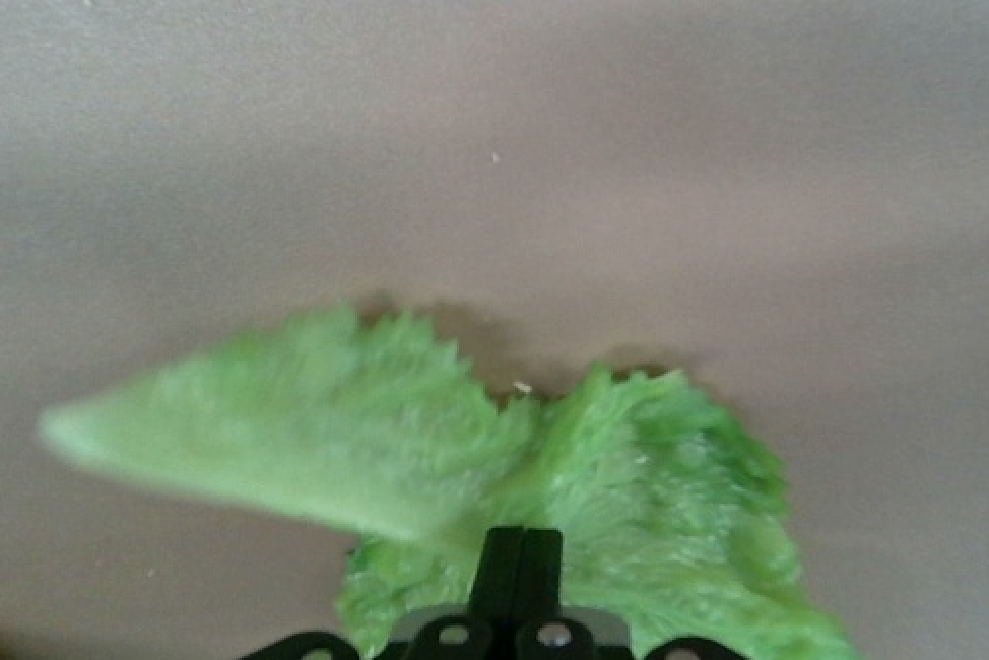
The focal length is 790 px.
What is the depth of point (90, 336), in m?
0.165
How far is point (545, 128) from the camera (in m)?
0.153
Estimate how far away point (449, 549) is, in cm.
16.1
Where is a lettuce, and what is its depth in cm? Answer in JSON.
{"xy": [338, 421], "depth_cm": 16.0}
